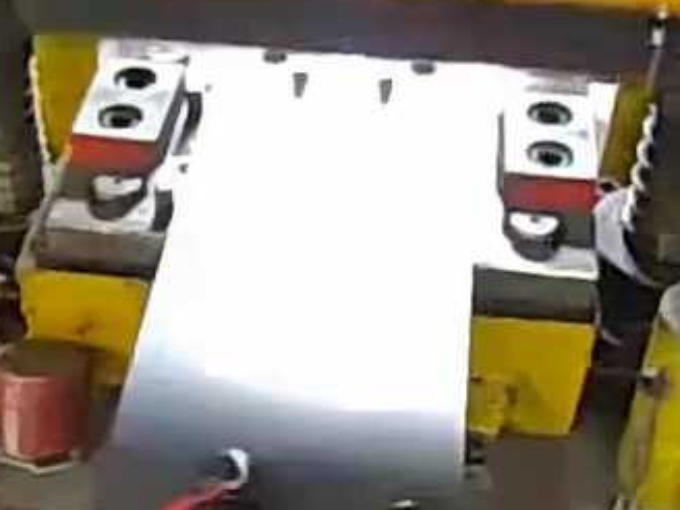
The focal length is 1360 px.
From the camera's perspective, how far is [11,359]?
0.55 meters

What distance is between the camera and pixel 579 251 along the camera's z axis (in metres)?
0.54

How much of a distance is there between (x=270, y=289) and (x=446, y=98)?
14.4 centimetres

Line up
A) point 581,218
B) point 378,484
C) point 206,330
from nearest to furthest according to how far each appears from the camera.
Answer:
1. point 378,484
2. point 206,330
3. point 581,218

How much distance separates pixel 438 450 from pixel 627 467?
11.7 cm

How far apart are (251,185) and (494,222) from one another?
0.334 ft

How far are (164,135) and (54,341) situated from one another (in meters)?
0.10

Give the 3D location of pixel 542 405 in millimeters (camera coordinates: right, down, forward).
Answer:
(84, 63, 574)

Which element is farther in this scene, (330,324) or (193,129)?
(193,129)

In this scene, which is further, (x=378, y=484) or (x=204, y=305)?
(x=204, y=305)

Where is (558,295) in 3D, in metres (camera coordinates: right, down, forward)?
(0.085, 0.016, 0.537)

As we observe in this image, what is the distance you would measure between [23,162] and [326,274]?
0.548 feet

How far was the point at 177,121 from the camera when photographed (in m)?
0.59

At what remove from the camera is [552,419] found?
574 millimetres

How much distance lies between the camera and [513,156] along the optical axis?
22.79 inches

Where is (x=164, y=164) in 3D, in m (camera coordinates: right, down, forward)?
(-0.074, -0.038, 0.573)

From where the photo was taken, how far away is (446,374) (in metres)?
0.49

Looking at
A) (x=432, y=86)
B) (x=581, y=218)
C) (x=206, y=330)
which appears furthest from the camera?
(x=432, y=86)

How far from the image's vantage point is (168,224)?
0.55 m

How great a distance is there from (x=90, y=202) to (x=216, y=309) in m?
0.08

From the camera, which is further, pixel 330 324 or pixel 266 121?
pixel 266 121

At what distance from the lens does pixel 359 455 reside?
1.513 ft

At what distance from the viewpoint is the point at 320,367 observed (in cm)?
49.4
